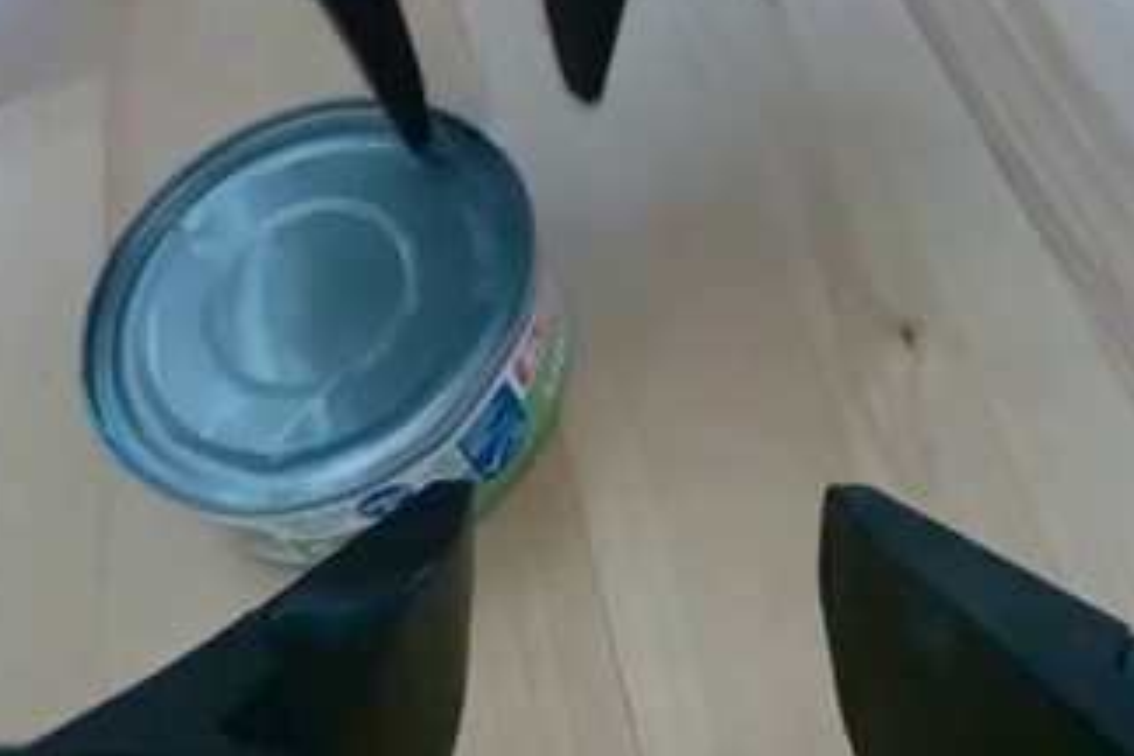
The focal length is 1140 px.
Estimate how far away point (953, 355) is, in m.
0.197
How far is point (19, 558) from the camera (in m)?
0.224
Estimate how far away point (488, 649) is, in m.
0.077
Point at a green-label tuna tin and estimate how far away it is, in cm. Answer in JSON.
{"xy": [320, 323], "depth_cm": 18.8}
